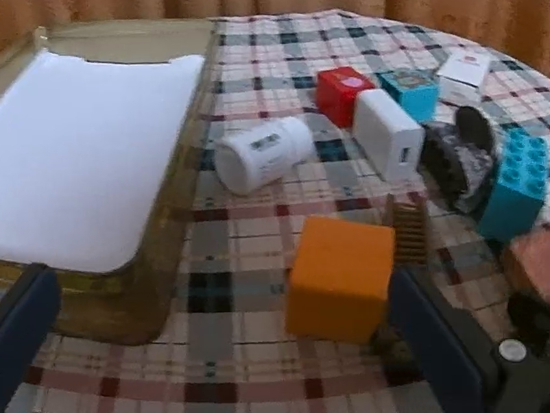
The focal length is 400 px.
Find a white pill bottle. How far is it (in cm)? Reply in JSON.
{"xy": [253, 156], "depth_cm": 21.6}
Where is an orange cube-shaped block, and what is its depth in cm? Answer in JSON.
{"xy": [344, 262], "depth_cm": 14.6}
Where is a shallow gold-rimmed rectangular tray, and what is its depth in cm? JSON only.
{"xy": [120, 306], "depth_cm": 13.6}
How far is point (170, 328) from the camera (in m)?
0.17
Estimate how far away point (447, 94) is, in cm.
29.7
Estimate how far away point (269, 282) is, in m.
0.18
